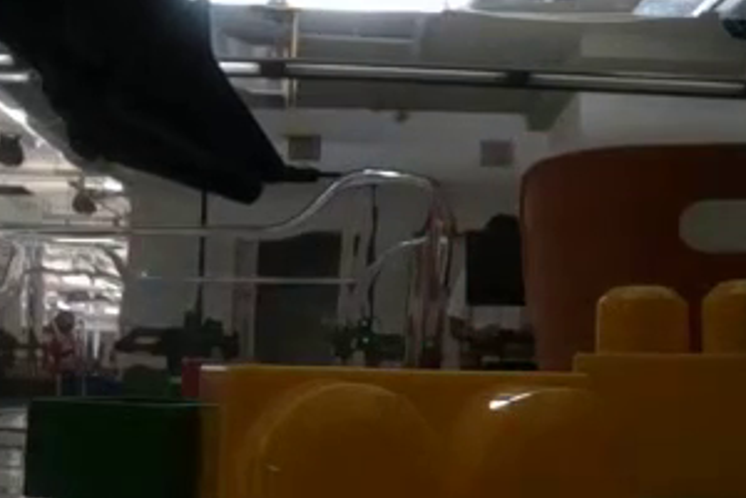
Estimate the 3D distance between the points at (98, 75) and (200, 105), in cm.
5.3
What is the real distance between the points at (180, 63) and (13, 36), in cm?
7.1
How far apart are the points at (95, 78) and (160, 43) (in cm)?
5.7
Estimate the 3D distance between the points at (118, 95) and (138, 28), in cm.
2.6
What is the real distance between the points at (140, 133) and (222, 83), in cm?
6.9
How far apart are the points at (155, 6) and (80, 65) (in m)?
0.04
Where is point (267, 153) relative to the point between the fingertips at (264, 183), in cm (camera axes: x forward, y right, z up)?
-2.5, 0.4, 1.0
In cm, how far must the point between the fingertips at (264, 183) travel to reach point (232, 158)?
3.5
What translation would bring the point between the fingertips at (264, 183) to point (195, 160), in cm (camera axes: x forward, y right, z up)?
1.4, -3.5, 1.2
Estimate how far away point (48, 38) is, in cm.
32.8
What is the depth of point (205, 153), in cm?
34.0
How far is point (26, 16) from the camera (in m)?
0.33
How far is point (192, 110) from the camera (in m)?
0.33
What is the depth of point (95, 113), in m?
0.38
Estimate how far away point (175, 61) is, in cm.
33.3
